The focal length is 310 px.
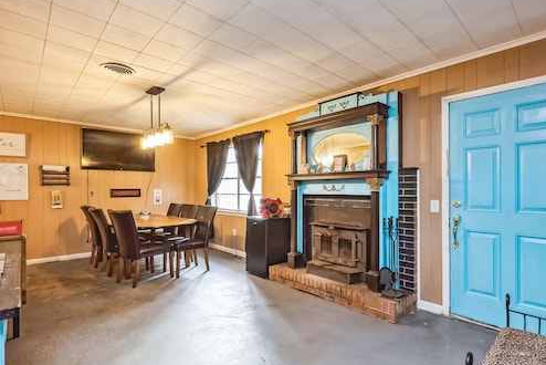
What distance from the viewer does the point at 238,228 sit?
5.75 m

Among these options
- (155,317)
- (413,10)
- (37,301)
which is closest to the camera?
(413,10)

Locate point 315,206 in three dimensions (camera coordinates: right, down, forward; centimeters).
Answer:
(57, 31, 400)

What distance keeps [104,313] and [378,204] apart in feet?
9.59

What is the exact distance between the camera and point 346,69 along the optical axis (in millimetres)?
3096

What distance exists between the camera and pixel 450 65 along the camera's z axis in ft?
9.16

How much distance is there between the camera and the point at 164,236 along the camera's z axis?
5.11m

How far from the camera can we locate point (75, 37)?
2603 mm

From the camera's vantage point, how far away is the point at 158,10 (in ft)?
7.19

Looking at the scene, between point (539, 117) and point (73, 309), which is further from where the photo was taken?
point (73, 309)

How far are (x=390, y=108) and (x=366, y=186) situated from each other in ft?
2.85

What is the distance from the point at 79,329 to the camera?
2809 mm

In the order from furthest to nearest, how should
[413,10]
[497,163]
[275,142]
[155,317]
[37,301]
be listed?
1. [275,142]
2. [37,301]
3. [155,317]
4. [497,163]
5. [413,10]

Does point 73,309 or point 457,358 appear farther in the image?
point 73,309

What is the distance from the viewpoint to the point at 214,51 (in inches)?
110

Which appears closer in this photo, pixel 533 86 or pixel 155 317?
pixel 533 86

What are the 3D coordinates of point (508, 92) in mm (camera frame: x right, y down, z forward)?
(1967, -749, 2425)

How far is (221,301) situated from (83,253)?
366 centimetres

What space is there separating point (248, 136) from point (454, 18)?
12.0 feet

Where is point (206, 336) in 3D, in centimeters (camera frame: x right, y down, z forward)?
(-53, 127, 258)

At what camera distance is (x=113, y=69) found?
3.25m

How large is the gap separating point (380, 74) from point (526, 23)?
4.24 ft

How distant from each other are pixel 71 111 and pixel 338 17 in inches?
178
